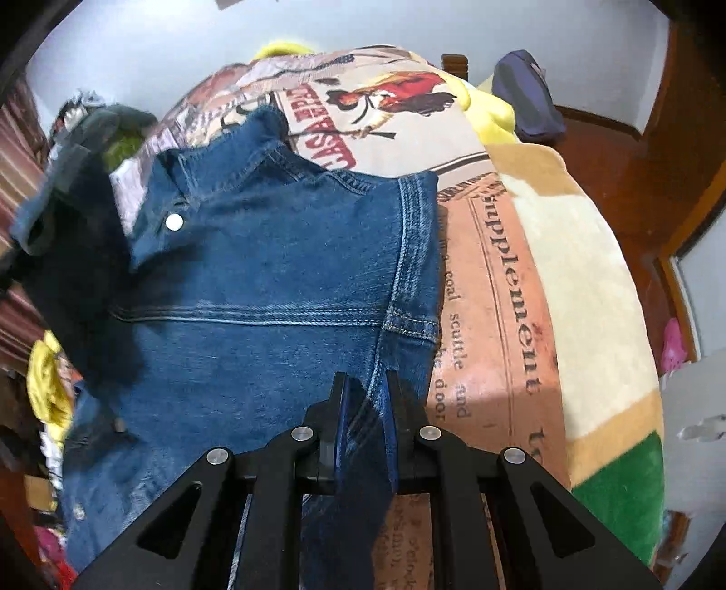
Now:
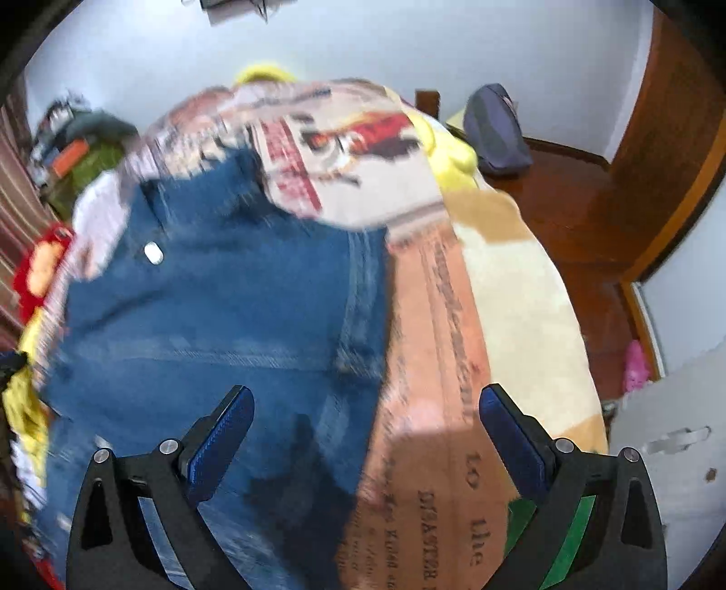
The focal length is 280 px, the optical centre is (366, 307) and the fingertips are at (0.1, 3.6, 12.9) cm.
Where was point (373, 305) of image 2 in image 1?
[426, 254]
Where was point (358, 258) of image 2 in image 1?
[409, 202]
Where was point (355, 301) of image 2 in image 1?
[406, 250]
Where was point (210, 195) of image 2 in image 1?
[233, 157]
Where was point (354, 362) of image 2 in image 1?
[406, 319]
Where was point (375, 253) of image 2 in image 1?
[428, 197]
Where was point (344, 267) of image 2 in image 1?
[390, 213]
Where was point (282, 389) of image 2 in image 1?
[322, 351]
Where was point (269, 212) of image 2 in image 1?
[300, 168]
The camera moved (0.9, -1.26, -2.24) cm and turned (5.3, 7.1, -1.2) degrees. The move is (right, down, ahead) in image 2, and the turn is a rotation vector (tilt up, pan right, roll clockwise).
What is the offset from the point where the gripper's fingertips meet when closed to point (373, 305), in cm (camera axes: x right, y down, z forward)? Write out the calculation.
Same point in image 1: (426, 254)
Lens distortion: small
Without the rotation = (426, 254) rotated by (-5.3, -7.1, 1.2) degrees = (391, 282)
Parallax in y = 282 - 305 = -23 px
Pixels from centre = 282 - 307 = -25 px
Depth = (focal length · move down - pixels from centre · move ahead) / parallax = (280 · (-1.26) - (-25) · (-2.24)) / (-23) = (-352.8 - 56) / (-23) = -408.8 / (-23) = 17.8 cm
Right of the camera = (x - centre x) · depth / focal length = (373 - 366) · 17.8 / 280 = 0.4 cm
Down from the camera = (y - centre y) · depth / focal length = (305 - 307) · 17.8 / 280 = -0.1 cm
Offset = (right, down, depth) - fingertips = (0.4, -0.1, 17.8) - (0.1, 3.6, 12.9) = (0.3, -3.7, 4.9) cm
Would closing now pinch that exact spot? no
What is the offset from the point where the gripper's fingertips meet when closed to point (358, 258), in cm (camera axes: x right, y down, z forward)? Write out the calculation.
Same point in image 1: (409, 202)
Lens distortion: too large to triangulate
Depth ≈ 18.5 cm
Right of the camera = (x - centre x) · depth / focal length = (358 - 366) · 18.5 / 280 = -0.5 cm
Down from the camera = (y - centre y) · depth / focal length = (258 - 307) · 18.5 / 280 = -3.2 cm
Offset = (right, down, depth) - fingertips = (-0.5, -3.2, 18.5) - (0.1, 3.6, 12.9) = (-0.6, -6.8, 5.6) cm
Would closing now pinch that exact spot? no
